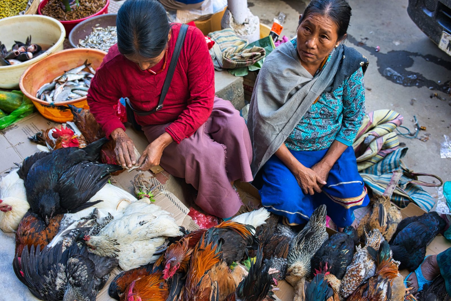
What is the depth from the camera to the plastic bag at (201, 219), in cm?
293.4
